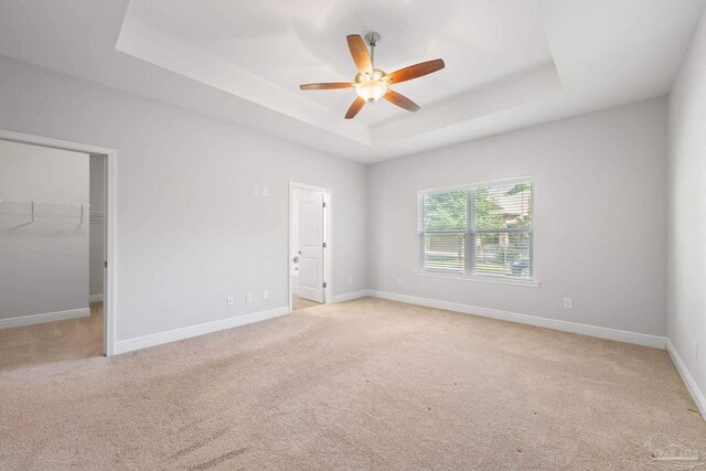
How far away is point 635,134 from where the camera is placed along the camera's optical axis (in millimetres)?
3426

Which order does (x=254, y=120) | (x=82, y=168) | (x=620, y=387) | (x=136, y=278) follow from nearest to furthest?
(x=620, y=387) < (x=136, y=278) < (x=254, y=120) < (x=82, y=168)

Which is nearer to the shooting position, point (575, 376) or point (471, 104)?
point (575, 376)

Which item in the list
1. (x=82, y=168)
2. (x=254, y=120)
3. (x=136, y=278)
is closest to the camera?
(x=136, y=278)

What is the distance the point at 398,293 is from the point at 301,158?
9.86 ft

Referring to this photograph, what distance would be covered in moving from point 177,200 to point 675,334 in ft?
17.6

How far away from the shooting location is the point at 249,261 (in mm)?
4289

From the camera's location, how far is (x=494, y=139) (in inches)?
178

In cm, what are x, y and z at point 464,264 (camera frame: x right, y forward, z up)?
(180, 489, -46)

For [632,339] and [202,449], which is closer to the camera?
[202,449]

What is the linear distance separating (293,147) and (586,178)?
4046 mm

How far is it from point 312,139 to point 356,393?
143 inches

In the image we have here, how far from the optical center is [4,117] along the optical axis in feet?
8.68

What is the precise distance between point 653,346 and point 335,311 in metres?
3.91

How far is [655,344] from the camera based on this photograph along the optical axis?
3291 millimetres

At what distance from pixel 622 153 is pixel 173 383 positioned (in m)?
5.19

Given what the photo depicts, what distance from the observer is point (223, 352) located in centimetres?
320

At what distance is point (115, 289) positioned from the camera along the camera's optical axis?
312 cm

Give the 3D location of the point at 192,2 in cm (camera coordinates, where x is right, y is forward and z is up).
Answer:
(-125, 235, 181)

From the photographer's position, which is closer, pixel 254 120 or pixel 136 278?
pixel 136 278

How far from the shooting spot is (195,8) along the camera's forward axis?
2412 millimetres

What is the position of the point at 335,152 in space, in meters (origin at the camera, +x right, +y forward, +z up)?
(-0.30, 5.39, 1.47)

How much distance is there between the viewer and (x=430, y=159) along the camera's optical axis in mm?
5266
